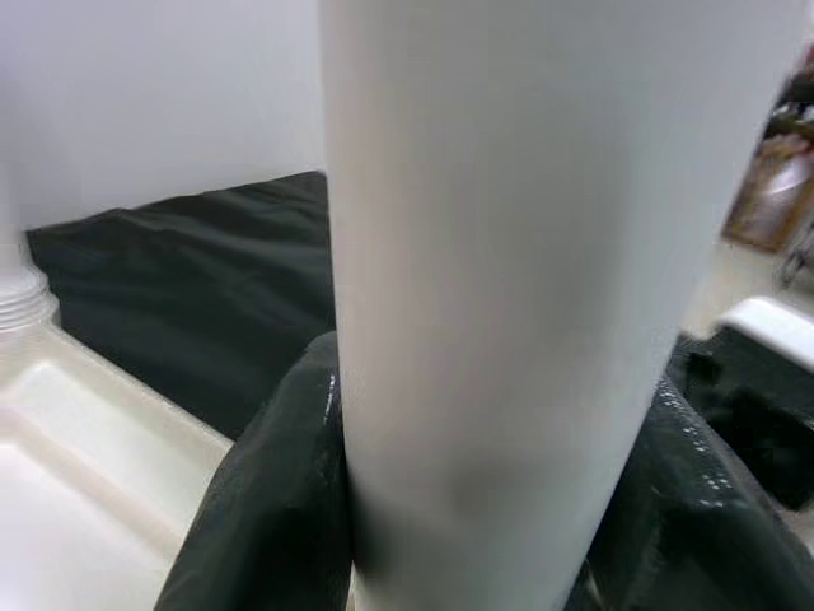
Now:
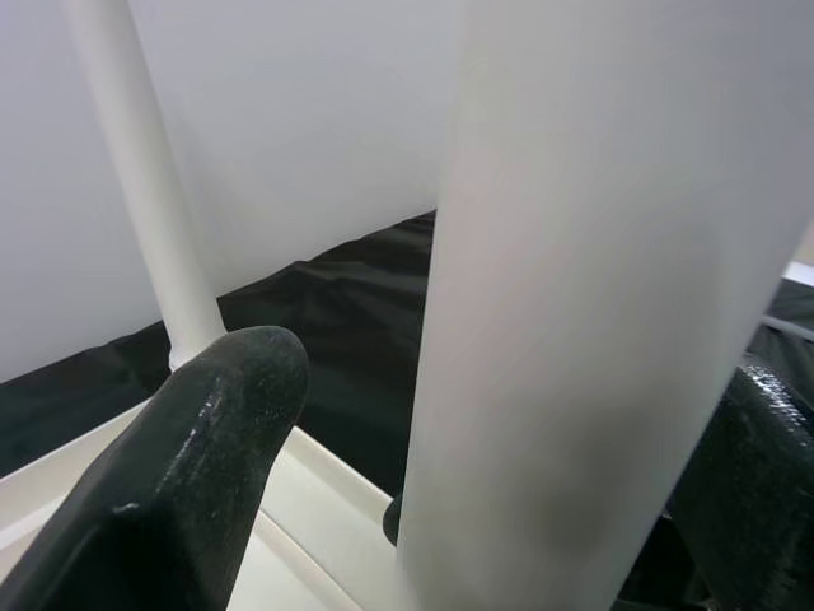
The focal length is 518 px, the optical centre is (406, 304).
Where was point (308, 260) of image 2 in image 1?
[131, 208]
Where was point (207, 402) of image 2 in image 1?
on the gripper
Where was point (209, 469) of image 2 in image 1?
on the gripper
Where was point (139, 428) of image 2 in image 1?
on the gripper
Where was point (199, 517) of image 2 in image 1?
on the gripper
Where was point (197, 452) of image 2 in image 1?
on the gripper
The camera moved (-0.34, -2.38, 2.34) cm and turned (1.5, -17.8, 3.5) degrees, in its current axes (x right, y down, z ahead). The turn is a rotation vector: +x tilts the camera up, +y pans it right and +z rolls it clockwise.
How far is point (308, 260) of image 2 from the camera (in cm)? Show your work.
Match in image 1: (131, 208)
Lens distortion: small
Corrected for the turn = (131, 208) rotated by (-1.5, 17.8, -3.5) degrees = (310, 242)
Parallax in y = 242 - 260 = -18 px
Pixels from centre = 242 - 304 = -62 px
Depth = (focal length × move down - pixels from centre × move ahead) / parallax = (518 × (-2.38) - (-62) × 2.34) / (-18) = (-1232.84 - (-145.08)) / (-18) = -1087.76 / (-18) = 60.4 cm
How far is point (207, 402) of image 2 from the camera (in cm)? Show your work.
Match in image 1: it moves with the camera, so can't triangulate
Depth ≈ 6.7 cm
